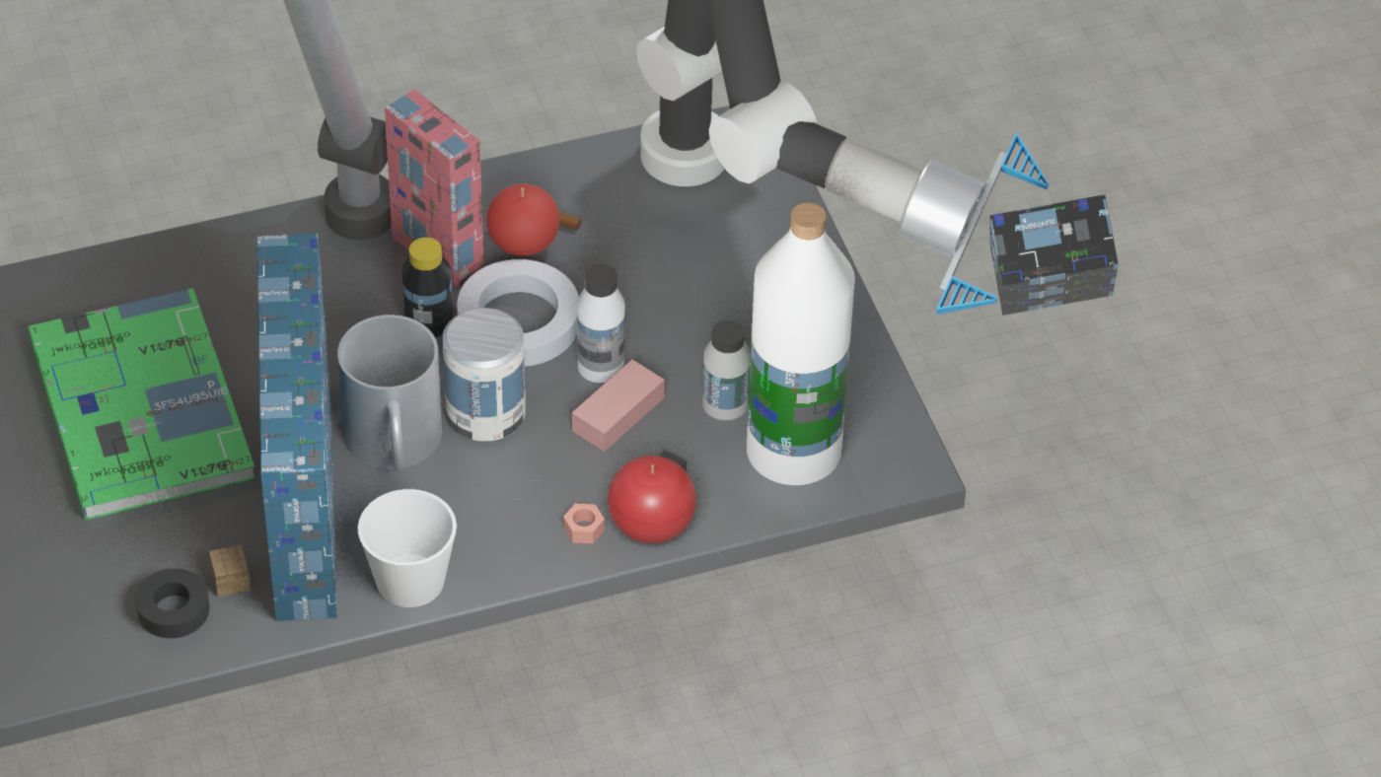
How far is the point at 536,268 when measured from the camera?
3.574 m

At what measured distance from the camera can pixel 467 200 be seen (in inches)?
138.35

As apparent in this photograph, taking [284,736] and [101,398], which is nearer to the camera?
[101,398]

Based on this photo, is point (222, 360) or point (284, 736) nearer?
point (222, 360)

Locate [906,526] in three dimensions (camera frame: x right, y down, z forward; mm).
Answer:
(247, 158, 4284)

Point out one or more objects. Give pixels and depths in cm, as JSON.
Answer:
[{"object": "block", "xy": [617, 405], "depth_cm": 345.7}]

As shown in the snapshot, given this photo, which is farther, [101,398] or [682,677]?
[682,677]

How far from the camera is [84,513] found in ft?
11.096

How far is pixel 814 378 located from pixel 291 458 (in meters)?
0.478

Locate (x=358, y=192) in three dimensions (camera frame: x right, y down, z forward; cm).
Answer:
(-31.9, -18.8, 359.3)

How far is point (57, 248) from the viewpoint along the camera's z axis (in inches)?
178.93

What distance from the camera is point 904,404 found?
11.485 feet

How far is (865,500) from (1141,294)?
1.193m

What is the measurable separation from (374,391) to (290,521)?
0.190 meters

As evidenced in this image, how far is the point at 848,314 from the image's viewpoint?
329.6 cm

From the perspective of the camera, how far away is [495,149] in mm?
4672

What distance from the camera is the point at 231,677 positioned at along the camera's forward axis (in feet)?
10.788

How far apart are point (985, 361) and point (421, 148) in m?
1.157
